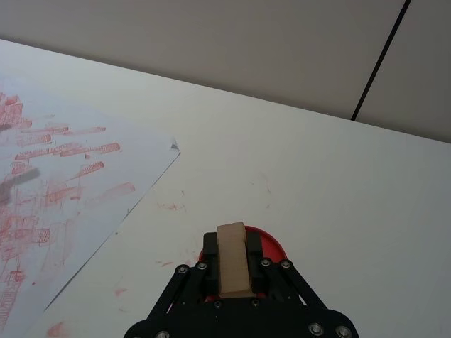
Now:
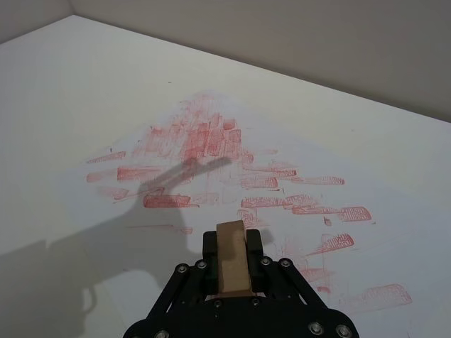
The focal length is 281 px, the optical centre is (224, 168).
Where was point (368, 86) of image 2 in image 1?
[142, 65]
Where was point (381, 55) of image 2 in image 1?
[140, 39]
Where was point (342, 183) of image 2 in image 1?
[104, 130]
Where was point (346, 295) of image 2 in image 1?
[94, 199]
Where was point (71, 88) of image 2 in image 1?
out of view
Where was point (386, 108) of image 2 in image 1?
[149, 79]
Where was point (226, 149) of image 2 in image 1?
[6, 120]
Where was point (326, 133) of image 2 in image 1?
[97, 98]
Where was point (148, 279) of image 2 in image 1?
out of view
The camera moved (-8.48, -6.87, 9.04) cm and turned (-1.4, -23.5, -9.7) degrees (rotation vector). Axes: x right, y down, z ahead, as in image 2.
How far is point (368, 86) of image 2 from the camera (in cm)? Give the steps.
In image 1: (142, 65)
Lens distortion: small
Corrected for the turn = (142, 65) rotated by (1.4, 23.5, 9.7) degrees = (278, 57)
Disparity in x = 278 - 368 = -90 px
Pixels from centre = 278 - 224 = 54 px
Depth = (focal length * move right - pixels from centre * move ahead) / disparity = (281 * (-8.48) - 54 * 9.04) / (-90) = (-2382.88 - 488.16) / (-90) = -2871.04 / (-90) = 31.9 cm
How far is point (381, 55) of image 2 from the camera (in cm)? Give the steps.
In image 1: (140, 39)
Lens distortion: small
Corrected for the turn = (140, 39) rotated by (1.4, 23.5, 9.7) degrees = (280, 31)
Disparity in x = 280 - 381 = -101 px
Pixels from centre = 280 - 224 = 56 px
Depth = (focal length * move right - pixels from centre * move ahead) / disparity = (281 * (-8.48) - 56 * 9.04) / (-101) = (-2382.88 - 506.24) / (-101) = -2889.12 / (-101) = 28.6 cm
